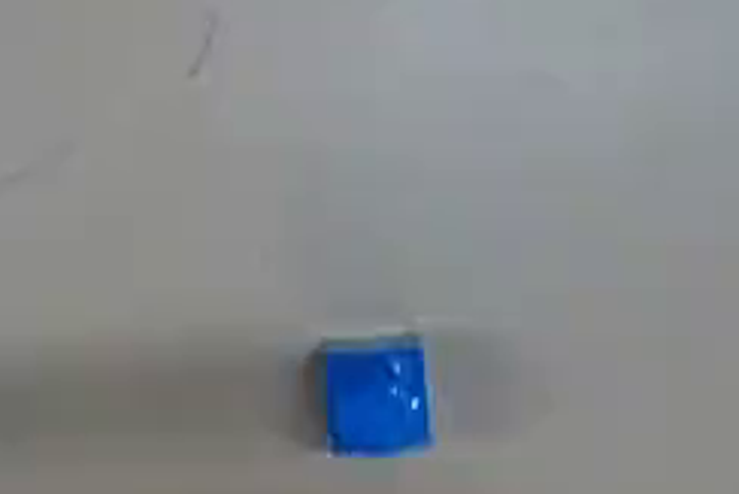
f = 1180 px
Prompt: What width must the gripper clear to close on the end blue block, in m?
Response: Close to 0.031 m.

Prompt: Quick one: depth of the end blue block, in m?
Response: 0.354 m or so.

